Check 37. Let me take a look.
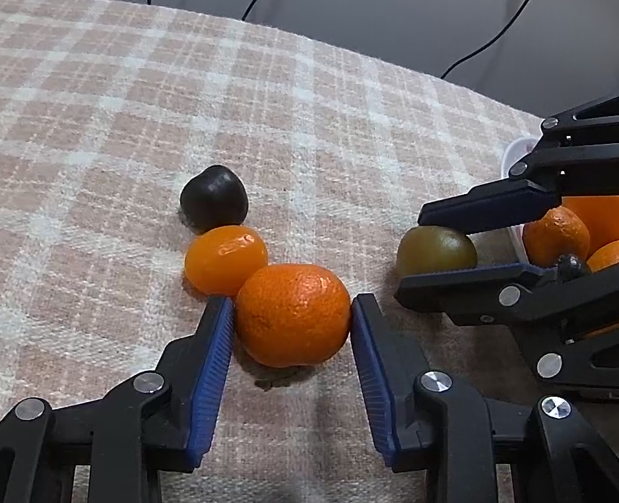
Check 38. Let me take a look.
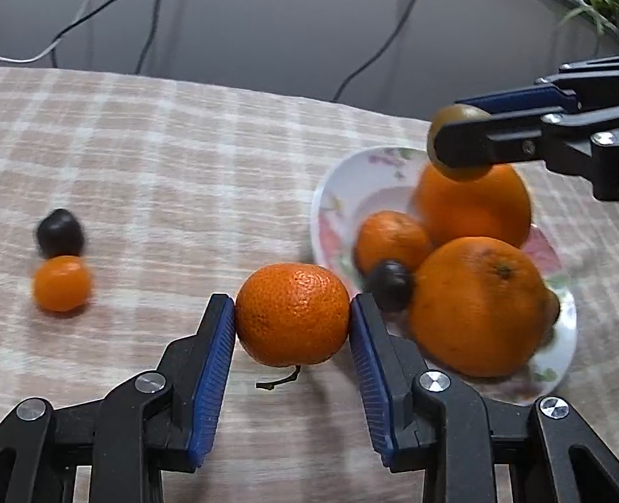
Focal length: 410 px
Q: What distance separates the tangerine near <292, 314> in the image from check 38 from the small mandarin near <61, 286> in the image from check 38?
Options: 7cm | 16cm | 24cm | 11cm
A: 11cm
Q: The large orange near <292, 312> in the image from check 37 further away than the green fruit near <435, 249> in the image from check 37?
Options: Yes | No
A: No
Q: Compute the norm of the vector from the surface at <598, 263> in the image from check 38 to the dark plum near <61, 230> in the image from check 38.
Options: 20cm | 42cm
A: 42cm
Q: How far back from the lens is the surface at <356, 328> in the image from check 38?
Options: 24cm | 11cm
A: 11cm
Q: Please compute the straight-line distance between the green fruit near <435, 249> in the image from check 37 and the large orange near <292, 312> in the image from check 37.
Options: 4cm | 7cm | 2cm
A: 7cm
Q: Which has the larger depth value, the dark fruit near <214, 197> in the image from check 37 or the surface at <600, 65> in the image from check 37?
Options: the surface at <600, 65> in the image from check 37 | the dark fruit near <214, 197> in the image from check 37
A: the surface at <600, 65> in the image from check 37
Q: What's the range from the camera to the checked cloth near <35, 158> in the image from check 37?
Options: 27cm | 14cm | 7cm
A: 14cm
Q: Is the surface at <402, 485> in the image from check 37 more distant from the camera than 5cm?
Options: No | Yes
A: Yes
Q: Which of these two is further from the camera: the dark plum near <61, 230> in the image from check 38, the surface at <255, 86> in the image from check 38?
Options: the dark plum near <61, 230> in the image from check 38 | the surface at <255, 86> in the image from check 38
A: the surface at <255, 86> in the image from check 38
